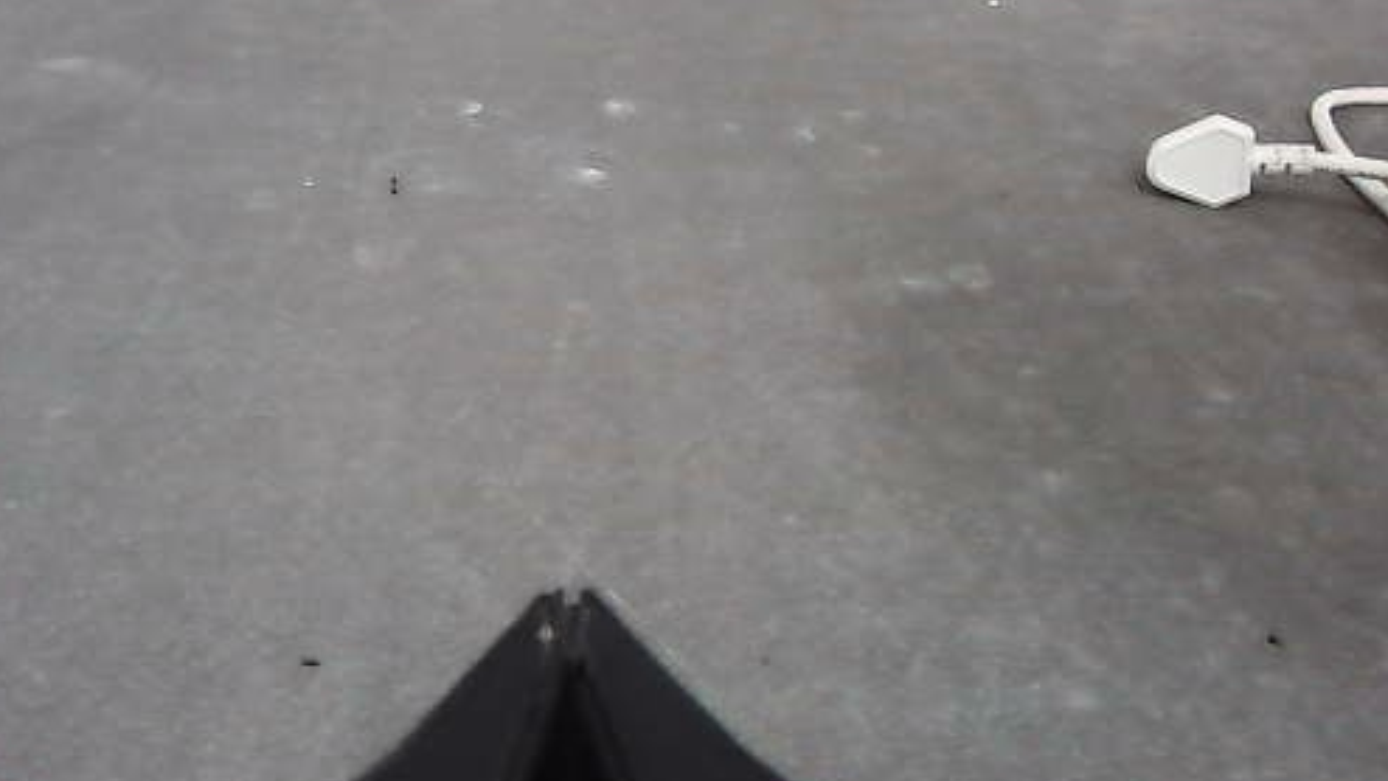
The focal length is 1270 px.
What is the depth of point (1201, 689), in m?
0.281
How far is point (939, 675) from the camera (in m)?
0.282
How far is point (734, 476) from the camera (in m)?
0.339
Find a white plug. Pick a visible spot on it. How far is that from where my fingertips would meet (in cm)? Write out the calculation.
Where the fingertips would meet: at (576, 682), depth: about 12.3 cm
White plug: at (1203, 161), depth: about 48.1 cm
Forward = object depth - fingertip depth = 48.1 - 12.3 = 35.8 cm
Right of the fingertips: about 23.8 cm
Down from the fingertips: about -11.0 cm
Distance = sqrt(forward^2 + right^2 + down^2) = sqrt(35.8^2 + 23.8^2 + (-11.0)^2) = 44.4 cm
